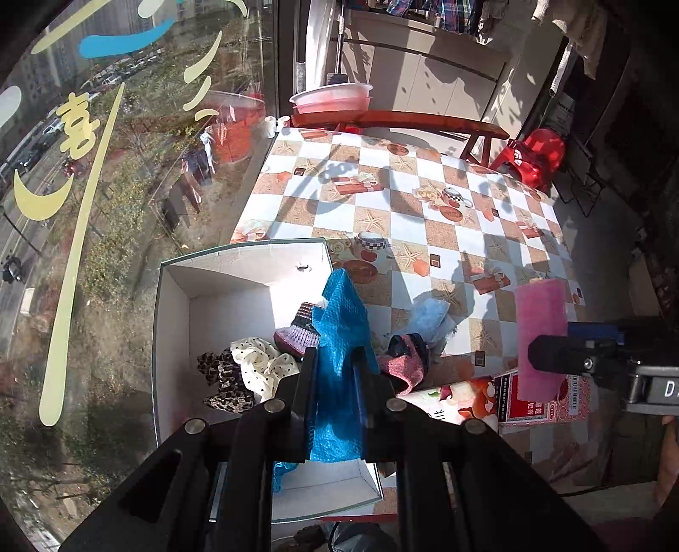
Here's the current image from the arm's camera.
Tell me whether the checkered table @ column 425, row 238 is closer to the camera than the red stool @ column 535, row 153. yes
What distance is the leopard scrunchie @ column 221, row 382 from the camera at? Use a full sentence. The estimated depth of the leopard scrunchie @ column 221, row 382 from the camera is 25.2 cm.
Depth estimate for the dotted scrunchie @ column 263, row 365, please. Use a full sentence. Relative to the camera, the dotted scrunchie @ column 263, row 365 sits at a depth of 25.5 cm.
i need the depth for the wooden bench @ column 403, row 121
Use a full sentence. The camera is separated from the wooden bench @ column 403, row 121 by 81.8 cm.
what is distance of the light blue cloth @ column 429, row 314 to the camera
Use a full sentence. The camera sees the light blue cloth @ column 429, row 314 at a depth of 33.0 cm.
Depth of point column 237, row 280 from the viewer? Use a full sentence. Relative to the camera, point column 237, row 280 sits at a depth of 33.4 cm.
